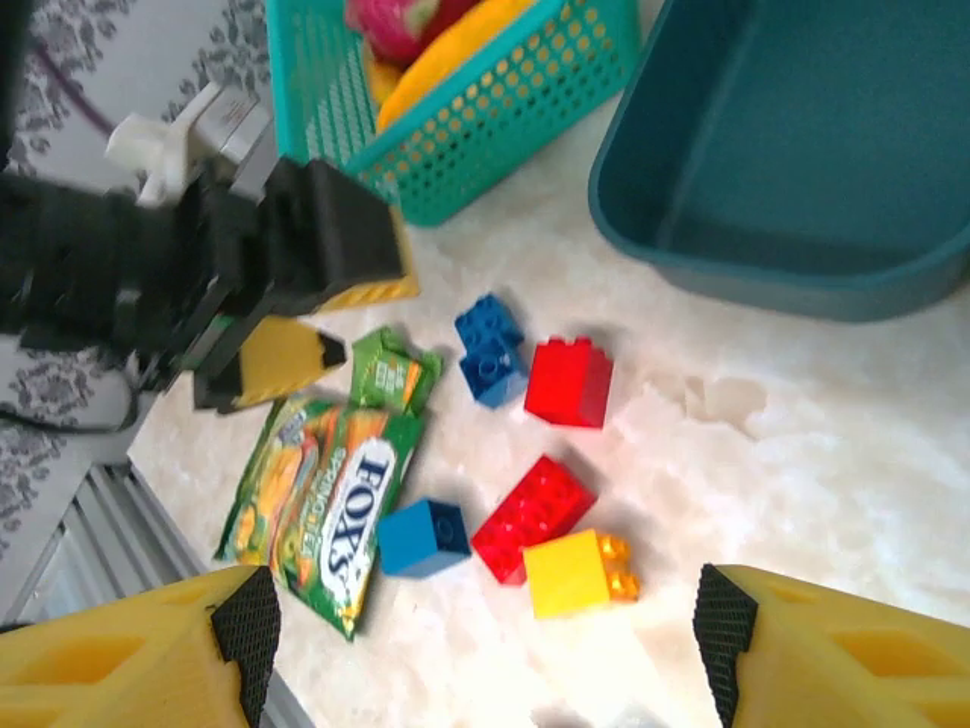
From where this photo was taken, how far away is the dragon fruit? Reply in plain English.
Depth: 44.6 centimeters.
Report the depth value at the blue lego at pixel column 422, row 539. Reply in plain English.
32.1 centimeters, roughly.
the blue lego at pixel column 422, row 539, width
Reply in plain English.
I'd say 4.9 centimeters.
